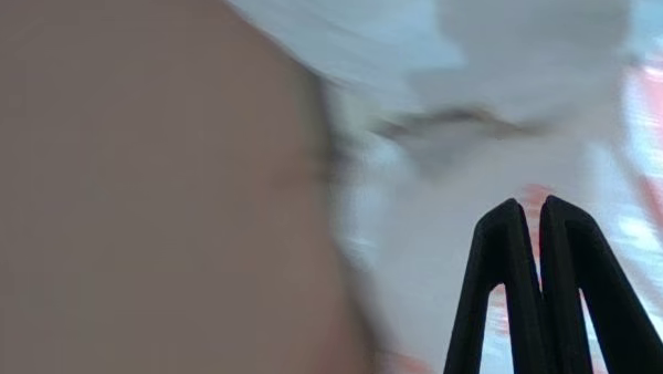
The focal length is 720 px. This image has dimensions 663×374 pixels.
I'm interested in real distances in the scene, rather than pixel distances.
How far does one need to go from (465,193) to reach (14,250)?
259mm

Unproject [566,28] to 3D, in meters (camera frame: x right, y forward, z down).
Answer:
(0.148, 0.444, -0.101)

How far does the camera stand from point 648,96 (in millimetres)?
427

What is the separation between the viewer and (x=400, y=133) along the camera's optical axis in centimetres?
50.5

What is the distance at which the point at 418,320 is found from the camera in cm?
45.8

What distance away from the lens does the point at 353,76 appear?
0.518 metres

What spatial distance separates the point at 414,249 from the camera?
0.458 m

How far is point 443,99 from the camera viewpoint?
1.610 feet

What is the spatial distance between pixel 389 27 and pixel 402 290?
6.89 inches

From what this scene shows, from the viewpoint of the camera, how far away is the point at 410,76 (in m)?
0.496

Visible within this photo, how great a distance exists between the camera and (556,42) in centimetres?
44.9

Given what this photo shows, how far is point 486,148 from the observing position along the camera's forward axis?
463mm

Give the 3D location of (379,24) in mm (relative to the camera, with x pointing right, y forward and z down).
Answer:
(34, 491, -107)

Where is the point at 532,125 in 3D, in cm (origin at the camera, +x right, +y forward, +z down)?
(13.1, 45.6, -4.0)
